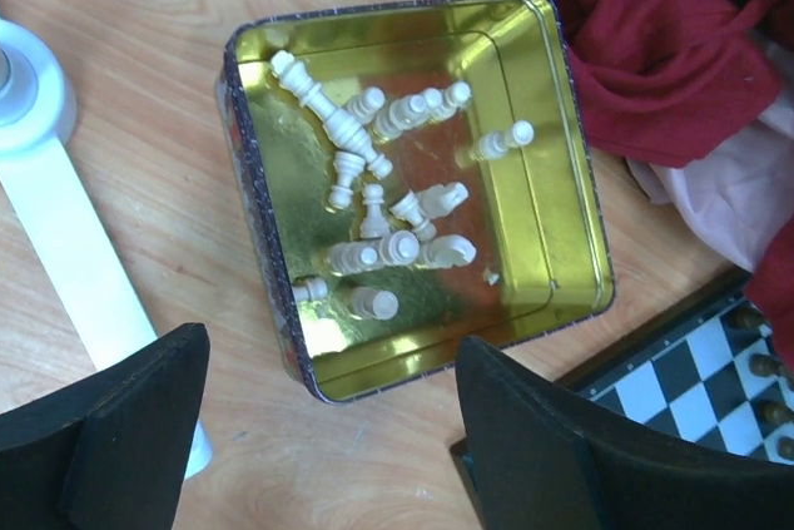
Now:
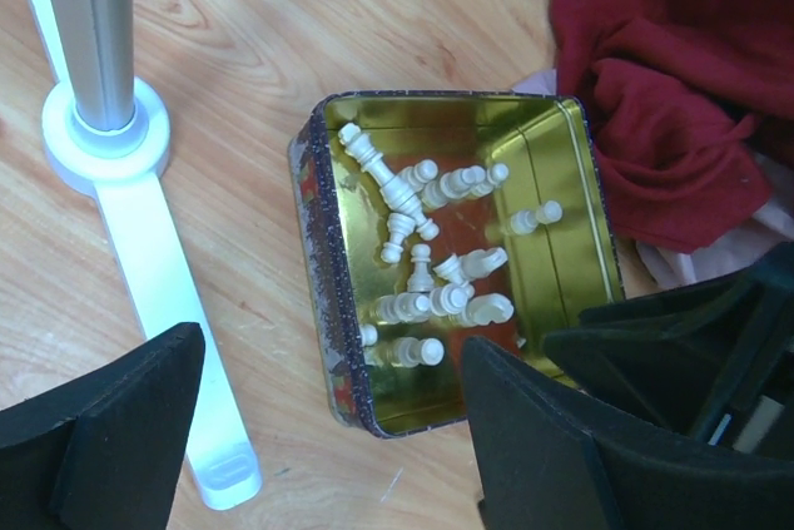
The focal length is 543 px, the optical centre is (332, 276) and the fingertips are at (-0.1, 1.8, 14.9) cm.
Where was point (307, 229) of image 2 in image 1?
[241, 181]
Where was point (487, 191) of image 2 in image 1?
[450, 113]
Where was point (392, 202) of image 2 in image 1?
[337, 139]
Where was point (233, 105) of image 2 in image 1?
[146, 43]
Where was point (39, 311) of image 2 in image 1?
out of view
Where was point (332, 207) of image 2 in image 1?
[255, 160]
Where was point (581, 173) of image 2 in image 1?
[556, 85]
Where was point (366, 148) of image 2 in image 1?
[302, 79]
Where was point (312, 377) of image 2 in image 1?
[263, 337]
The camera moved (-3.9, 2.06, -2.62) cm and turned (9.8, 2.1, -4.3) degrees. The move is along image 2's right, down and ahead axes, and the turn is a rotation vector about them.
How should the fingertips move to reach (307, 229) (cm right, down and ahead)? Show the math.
Match in image 1: (241, 181)
Lens distortion: small
With the camera's turn undone = (241, 181) rotated by (-9.8, -2.1, 4.3) degrees = (226, 267)
Shift in x = 226 − 307 = -81 px
Pixels from centre = 226 − 332 = -106 px
Depth = (focal length × move right − pixels from centre × move ahead) ÷ shift = (543 × (-3.9) − (-106) × (-2.62)) ÷ (-81) = (-2117.7 − 277.72) ÷ (-81) = -2395.42 ÷ (-81) = 29.6 cm
Right of the camera = (x − centre x) × depth ÷ focal length = (307 − 332) × 29.6 ÷ 543 = -1.4 cm
Down from the camera = (y − centre y) × depth ÷ focal length = (229 − 276) × 29.6 ÷ 543 = -2.6 cm
Offset = (right, down, depth) − fingertips = (-1.4, -2.6, 29.6) − (-0.1, 1.8, 14.9) = (-1.3, -4.4, 14.7) cm
Would the fingertips close on that exact spot? no
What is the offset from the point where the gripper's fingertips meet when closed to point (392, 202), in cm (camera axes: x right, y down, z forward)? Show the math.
Match in image 1: (337, 139)
Lens distortion: small
With the camera's turn undone = (337, 139) rotated by (-9.8, -2.1, 4.3) degrees = (324, 235)
Shift in x = 324 − 392 = -68 px
Pixels from centre = 324 − 332 = -8 px
Depth = (focal length × move right − pixels from centre × move ahead) ÷ shift = (543 × (-3.9) − (-8) × (-2.62)) ÷ (-68) = (-2117.7 − 20.96) ÷ (-68) = -2138.66 ÷ (-68) = 31.5 cm
Right of the camera = (x − centre x) × depth ÷ focal length = (392 − 332) × 31.5 ÷ 543 = 3.5 cm
Down from the camera = (y − centre y) × depth ÷ focal length = (202 − 276) × 31.5 ÷ 543 = -4.3 cm
Offset = (right, down, depth) − fingertips = (3.5, -4.3, 31.5) − (-0.1, 1.8, 14.9) = (3.6, -6.1, 16.6) cm
Would the fingertips close on that exact spot? no
